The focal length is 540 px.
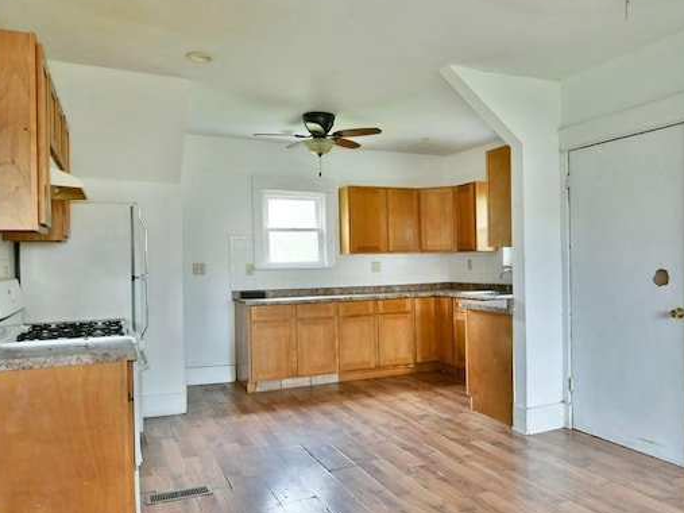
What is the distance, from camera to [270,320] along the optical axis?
500 cm

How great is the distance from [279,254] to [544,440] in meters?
3.22

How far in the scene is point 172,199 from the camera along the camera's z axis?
442cm

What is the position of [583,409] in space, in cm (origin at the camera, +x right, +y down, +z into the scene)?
(165, 105, 365)

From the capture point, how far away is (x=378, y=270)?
20.3 feet

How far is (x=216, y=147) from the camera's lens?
5.40m

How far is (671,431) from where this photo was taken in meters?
3.08

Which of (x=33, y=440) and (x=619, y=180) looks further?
(x=619, y=180)

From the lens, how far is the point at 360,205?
582cm

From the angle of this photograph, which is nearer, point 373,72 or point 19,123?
point 19,123

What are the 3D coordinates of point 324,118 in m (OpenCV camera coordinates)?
(-0.15, -1.16, 4.47)

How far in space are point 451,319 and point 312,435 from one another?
2.41 metres

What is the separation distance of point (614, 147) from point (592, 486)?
6.66 ft

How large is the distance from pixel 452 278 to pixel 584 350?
9.39 feet

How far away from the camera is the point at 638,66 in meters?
3.21

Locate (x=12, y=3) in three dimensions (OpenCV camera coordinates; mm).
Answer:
(-1546, -1189, 2530)

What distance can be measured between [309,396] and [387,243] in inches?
76.8

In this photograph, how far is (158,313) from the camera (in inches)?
172

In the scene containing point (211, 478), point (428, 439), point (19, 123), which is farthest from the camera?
point (428, 439)

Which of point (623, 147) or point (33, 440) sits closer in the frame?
point (33, 440)

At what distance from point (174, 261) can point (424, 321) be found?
2.66 m

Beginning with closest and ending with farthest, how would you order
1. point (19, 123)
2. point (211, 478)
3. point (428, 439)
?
point (19, 123)
point (211, 478)
point (428, 439)

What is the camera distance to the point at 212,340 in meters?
5.36
